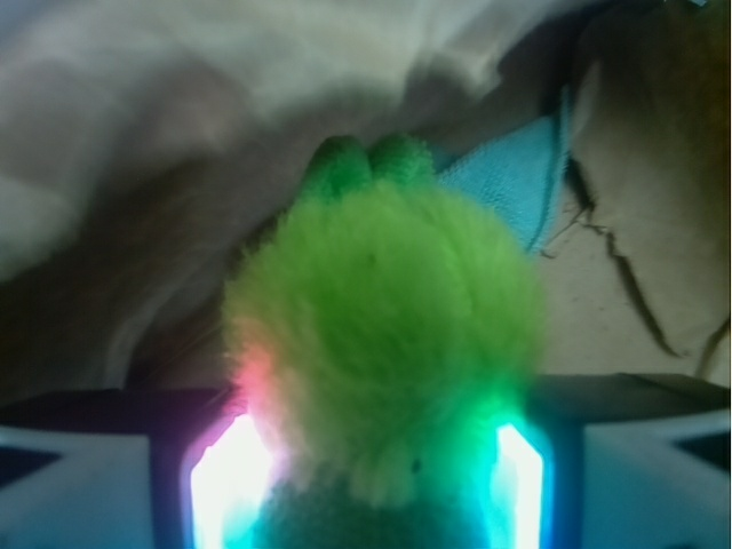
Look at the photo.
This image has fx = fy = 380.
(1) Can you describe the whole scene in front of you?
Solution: A fuzzy green object, perhaps a soft toy, sits in the centre between two glowing lights at the bottom of the view. Behind it are a piece of blue-teal fabric, some pale, rumpled material and a tan surface with dark cracks. The picture is rather dim and blurry.
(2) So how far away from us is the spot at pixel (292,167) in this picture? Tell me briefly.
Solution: The spot at pixel (292,167) sits about 6.1 inches away.
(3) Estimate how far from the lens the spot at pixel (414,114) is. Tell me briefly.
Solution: Roughly 6.1 inches.
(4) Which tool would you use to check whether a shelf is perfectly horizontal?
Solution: A spirit level
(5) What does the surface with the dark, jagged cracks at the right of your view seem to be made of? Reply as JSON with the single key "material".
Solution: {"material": "possibly cardboard or paper"}
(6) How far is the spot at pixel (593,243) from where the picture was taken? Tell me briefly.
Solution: Around 5.9 inches.
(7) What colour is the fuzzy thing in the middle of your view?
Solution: Bright green
